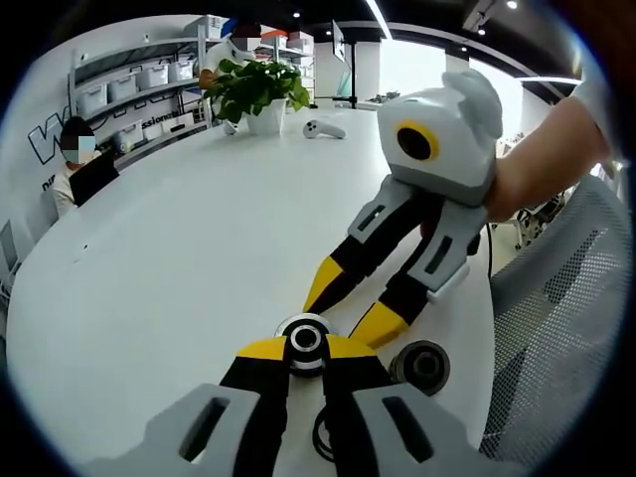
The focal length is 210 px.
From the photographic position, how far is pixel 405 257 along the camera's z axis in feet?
0.67

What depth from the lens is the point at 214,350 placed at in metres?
0.13

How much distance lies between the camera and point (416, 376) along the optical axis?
100mm

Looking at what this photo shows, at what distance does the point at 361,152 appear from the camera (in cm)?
47.4

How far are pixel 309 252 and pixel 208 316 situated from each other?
4.53 inches

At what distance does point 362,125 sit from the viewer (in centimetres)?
79.6

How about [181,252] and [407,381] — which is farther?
[181,252]

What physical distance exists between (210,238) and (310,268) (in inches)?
5.13

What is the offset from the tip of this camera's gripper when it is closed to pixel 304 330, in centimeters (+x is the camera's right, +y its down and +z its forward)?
(-1.1, -0.1, 1.4)

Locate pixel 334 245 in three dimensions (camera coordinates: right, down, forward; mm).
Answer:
(19, 3, 220)

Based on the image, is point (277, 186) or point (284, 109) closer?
point (277, 186)

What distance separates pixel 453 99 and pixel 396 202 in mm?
86

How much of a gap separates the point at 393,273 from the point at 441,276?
0.292ft

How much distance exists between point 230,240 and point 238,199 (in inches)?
3.88

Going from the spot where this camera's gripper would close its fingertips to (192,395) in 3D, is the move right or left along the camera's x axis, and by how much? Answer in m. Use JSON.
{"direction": "left", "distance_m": 0.044}

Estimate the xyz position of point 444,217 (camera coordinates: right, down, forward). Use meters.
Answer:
(0.081, -0.016, 0.114)

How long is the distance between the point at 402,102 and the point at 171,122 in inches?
99.71

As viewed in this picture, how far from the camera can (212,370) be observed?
4.67 inches

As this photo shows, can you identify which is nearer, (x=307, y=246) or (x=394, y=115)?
(x=394, y=115)

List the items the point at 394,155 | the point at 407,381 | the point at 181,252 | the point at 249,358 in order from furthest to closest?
1. the point at 181,252
2. the point at 394,155
3. the point at 407,381
4. the point at 249,358

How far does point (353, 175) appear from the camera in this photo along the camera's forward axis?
36.0cm

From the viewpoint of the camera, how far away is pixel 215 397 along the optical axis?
48mm

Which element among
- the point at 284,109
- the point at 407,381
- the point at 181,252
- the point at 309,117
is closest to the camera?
the point at 407,381

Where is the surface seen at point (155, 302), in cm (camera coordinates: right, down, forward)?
(-15.8, 5.9, 15.7)

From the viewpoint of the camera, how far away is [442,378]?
97mm

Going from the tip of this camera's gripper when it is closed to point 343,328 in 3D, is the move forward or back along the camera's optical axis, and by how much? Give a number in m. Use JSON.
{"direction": "forward", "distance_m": 0.034}

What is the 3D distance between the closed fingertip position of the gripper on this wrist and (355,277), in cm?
5.5
